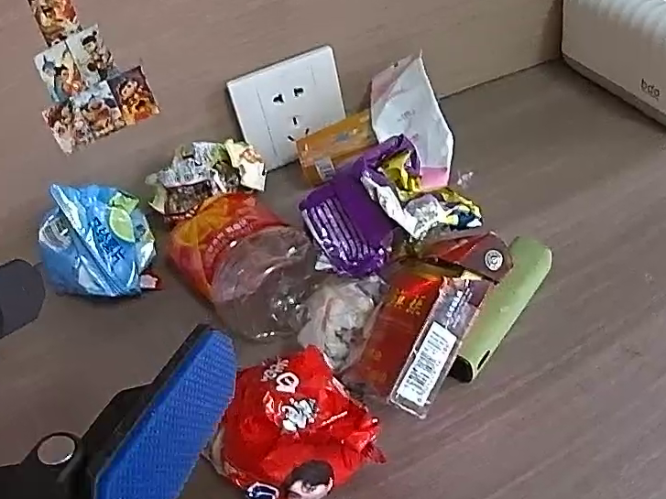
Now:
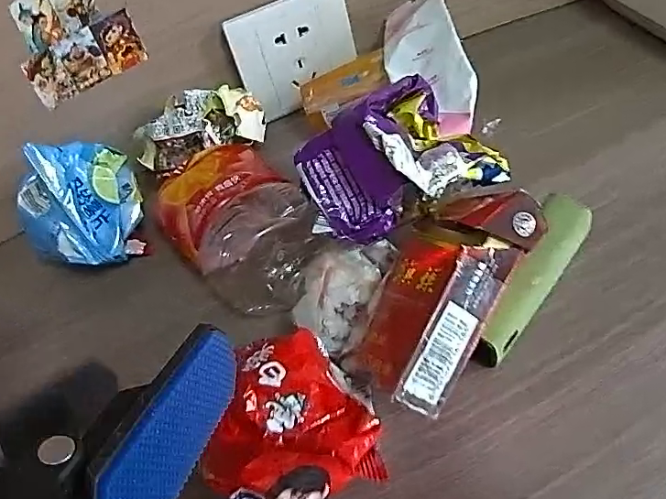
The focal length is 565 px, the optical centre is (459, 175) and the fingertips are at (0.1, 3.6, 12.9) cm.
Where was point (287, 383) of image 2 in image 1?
[300, 390]
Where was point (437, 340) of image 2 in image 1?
[424, 353]
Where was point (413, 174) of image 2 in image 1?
[402, 220]
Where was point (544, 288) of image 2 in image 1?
[512, 316]
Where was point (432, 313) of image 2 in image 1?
[419, 332]
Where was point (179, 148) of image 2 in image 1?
[188, 194]
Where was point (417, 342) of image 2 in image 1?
[407, 356]
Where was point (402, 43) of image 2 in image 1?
[388, 105]
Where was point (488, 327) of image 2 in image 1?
[465, 346]
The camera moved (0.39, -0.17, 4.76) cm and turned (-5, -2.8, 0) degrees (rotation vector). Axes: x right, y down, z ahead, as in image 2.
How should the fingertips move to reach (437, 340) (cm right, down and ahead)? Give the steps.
Match in image 1: (424, 353)
Lens distortion: too large to triangulate
Depth by eye ≈ 18.9 cm
Right of the camera ≈ -0.8 cm
Down from the camera ≈ 5.7 cm
Offset = (right, down, depth) - fingertips = (-0.8, 5.7, 18.9) - (0.1, 3.6, 12.9) = (-0.9, 2.1, 6.0) cm
Between the fingers? no
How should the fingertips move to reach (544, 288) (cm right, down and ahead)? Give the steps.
Match in image 1: (512, 316)
Lens distortion: too large to triangulate
Depth by eye ≈ 25.3 cm
Right of the camera ≈ 3.9 cm
Down from the camera ≈ 5.2 cm
Offset = (right, down, depth) - fingertips = (3.9, 5.2, 25.3) - (0.1, 3.6, 12.9) = (3.8, 1.6, 12.4) cm
Between the fingers? no
